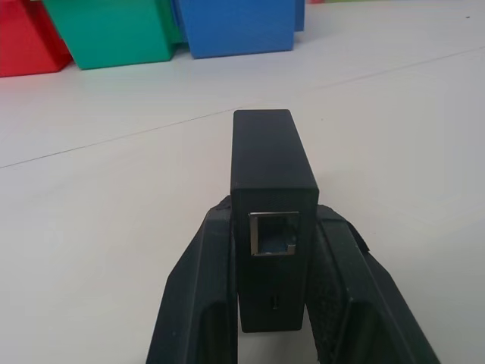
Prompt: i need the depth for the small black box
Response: 68 millimeters

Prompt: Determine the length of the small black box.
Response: 71 millimeters

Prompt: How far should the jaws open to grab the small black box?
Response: 20 millimeters

